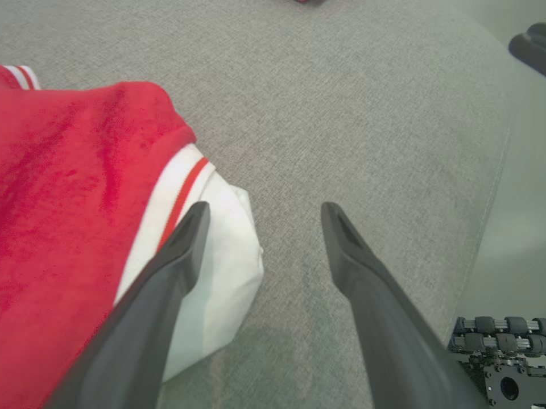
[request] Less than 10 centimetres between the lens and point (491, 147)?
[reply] No.
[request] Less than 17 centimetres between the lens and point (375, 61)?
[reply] No.
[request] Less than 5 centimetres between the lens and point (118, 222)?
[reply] No.
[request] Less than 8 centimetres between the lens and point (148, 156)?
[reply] No.
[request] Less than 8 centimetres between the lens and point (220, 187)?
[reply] No.
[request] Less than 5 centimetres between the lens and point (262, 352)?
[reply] No.
